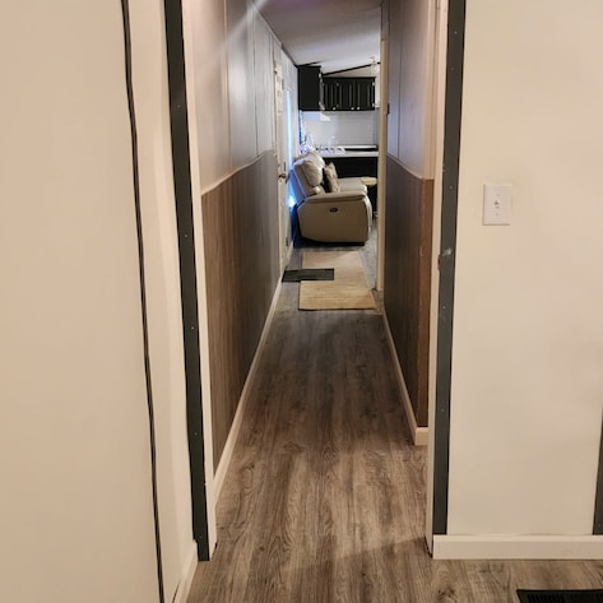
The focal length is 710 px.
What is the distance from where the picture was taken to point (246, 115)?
3.97m

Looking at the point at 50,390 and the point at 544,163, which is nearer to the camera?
the point at 50,390

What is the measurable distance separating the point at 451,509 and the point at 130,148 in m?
1.55

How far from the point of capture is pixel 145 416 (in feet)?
5.82

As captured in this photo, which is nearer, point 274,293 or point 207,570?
point 207,570

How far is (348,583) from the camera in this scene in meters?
2.28

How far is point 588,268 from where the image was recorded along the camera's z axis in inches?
83.7

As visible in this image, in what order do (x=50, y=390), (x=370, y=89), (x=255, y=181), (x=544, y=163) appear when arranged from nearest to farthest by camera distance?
(x=50, y=390) < (x=544, y=163) < (x=255, y=181) < (x=370, y=89)

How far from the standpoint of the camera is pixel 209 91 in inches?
107

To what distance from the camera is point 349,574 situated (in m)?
2.32

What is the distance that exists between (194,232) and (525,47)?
1104mm

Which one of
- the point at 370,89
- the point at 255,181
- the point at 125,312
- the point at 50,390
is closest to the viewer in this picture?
the point at 50,390

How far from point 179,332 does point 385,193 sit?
10.8ft

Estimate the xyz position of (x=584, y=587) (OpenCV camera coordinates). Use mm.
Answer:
(897, 905, 2227)

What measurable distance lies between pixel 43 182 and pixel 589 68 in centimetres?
156

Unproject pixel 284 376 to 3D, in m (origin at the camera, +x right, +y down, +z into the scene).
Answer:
(-0.09, 0.42, 3.99)

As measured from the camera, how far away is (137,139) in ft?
5.55

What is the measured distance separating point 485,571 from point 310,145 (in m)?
9.31

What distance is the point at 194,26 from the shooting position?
7.97 ft

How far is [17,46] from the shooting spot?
1.05m

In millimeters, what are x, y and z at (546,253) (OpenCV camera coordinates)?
(743, -147, 2117)

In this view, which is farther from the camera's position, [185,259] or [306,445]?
[306,445]

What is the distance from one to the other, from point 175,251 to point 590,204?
1246 millimetres
